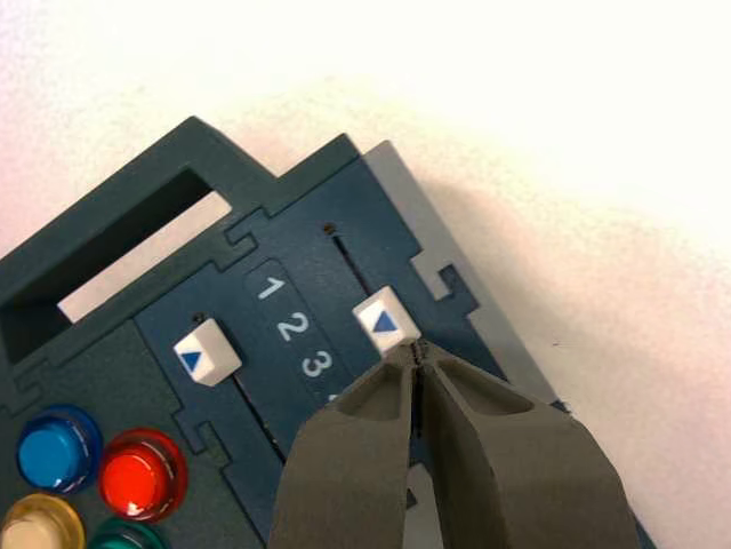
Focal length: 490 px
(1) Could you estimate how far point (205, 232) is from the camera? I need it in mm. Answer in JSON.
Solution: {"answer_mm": 170}
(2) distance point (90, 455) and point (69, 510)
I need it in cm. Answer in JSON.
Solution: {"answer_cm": 2.3}
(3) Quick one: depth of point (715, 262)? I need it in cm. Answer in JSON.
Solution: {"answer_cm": 21.5}
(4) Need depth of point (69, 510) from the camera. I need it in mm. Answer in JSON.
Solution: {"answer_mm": 177}
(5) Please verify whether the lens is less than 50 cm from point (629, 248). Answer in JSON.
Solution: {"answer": true}
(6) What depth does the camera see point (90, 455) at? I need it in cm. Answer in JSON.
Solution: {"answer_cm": 17.3}
